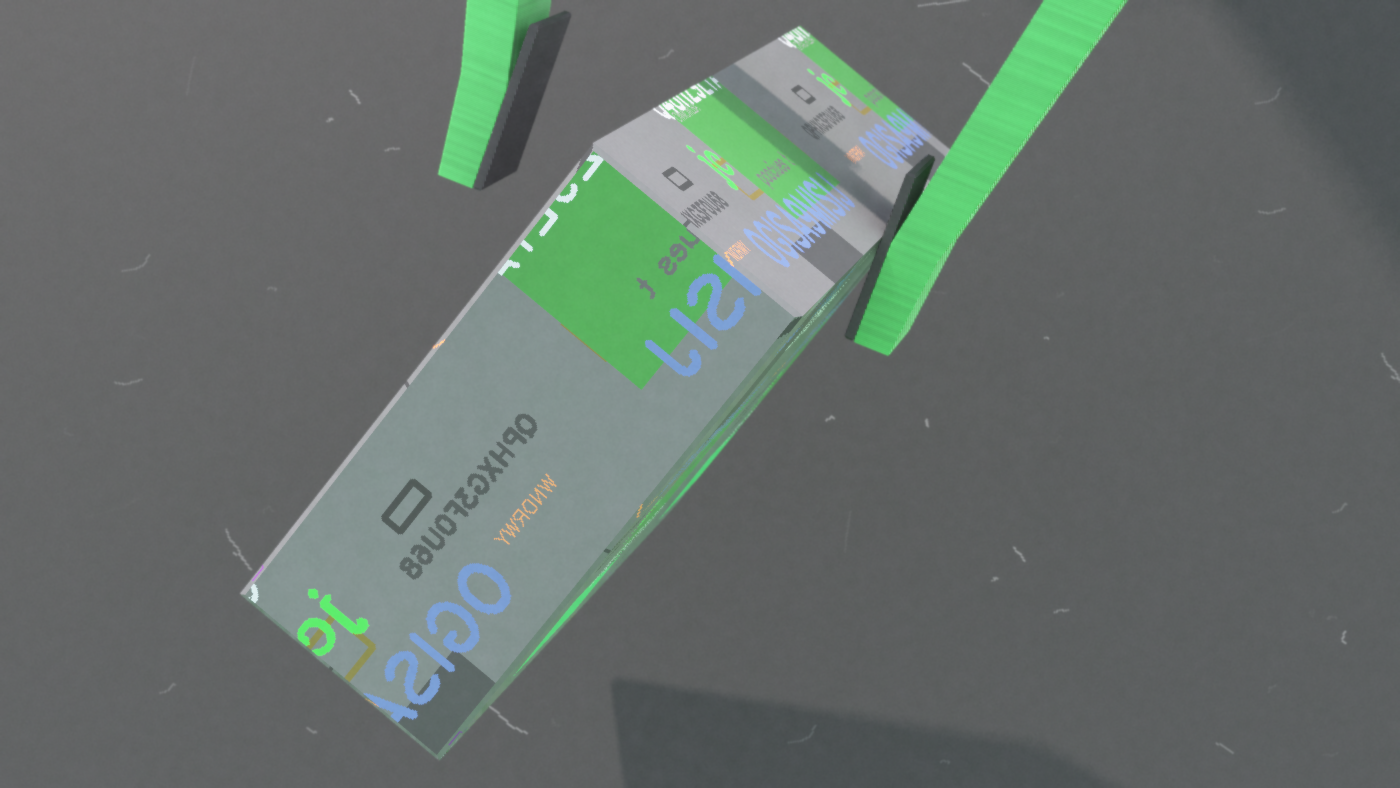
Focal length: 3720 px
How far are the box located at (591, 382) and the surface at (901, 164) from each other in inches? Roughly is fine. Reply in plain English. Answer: approx 5 inches
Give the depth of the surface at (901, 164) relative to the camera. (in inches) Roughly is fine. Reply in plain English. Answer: It's roughly 26 inches from the lens.
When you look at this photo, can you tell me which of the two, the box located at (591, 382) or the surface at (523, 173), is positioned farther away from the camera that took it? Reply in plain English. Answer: That's the surface at (523, 173).
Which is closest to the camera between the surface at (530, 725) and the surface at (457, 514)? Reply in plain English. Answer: The surface at (457, 514), by the look of it.
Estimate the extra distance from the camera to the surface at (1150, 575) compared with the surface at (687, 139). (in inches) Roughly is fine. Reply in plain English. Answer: Looks like 7 inches.
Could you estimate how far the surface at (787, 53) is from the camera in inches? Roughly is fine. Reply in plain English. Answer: Around 26 inches.
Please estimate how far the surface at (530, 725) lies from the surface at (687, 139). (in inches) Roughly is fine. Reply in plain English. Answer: They're about 8 inches apart.
